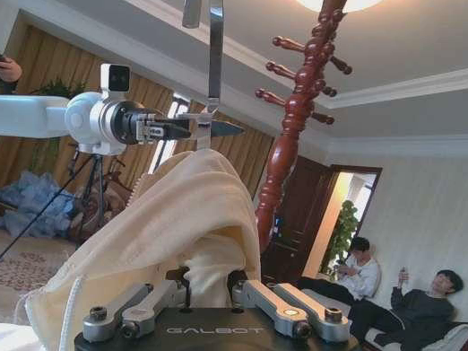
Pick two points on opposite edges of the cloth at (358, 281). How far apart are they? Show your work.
Actual span ≈ 42.1 cm
Opposite edges: (352, 295), (367, 261)
Span in the image = √((367 - 352)² + (295 - 261)²) = 37 px
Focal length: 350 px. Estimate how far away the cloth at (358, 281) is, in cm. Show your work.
Distance = focal length · actual span / span in the image = 350 · 42.1 / 37 = 398.2 cm
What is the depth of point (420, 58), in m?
2.791
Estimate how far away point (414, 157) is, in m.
4.051
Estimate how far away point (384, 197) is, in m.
4.264
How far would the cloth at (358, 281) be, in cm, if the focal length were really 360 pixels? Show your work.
Distance = focal length · actual span / span in the image = 360 · 42.1 / 37 = 409.6 cm
